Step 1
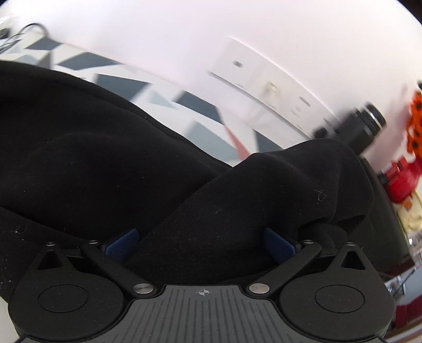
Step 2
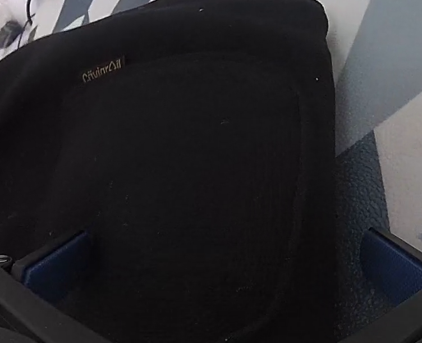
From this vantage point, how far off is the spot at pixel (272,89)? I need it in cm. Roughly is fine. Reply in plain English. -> The spot at pixel (272,89) lies at roughly 18 cm from the camera.
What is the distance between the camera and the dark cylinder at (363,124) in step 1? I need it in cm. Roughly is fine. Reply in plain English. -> The dark cylinder at (363,124) in step 1 has a depth from the camera of 29 cm.
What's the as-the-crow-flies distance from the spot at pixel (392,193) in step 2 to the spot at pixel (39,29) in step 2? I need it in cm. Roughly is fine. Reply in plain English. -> The estimated distance from the spot at pixel (39,29) in step 2 to the spot at pixel (392,193) in step 2 is 61 cm.
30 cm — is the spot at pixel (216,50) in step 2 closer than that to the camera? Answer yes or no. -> Yes
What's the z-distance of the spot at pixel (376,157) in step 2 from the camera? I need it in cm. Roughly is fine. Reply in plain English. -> The spot at pixel (376,157) in step 2 lies at roughly 18 cm from the camera.
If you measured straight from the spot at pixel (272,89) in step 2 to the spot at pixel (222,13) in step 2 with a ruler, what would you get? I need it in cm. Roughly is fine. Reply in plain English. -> The actual distance between the spot at pixel (272,89) in step 2 and the spot at pixel (222,13) in step 2 is close to 4 cm.
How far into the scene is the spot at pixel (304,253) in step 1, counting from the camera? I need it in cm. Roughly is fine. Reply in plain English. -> The spot at pixel (304,253) in step 1 sits 8 cm from the camera.
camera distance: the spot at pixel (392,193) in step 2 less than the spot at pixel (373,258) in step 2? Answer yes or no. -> No
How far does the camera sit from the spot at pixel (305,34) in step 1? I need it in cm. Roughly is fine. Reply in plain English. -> Measured from the camera, the spot at pixel (305,34) in step 1 is 27 cm away.
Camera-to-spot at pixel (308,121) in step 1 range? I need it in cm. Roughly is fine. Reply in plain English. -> Along the camera's viewing axis, the spot at pixel (308,121) in step 1 is 40 cm out.
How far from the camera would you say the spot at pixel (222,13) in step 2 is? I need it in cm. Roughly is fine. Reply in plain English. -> The distance from the camera to the spot at pixel (222,13) in step 2 is 18 cm.
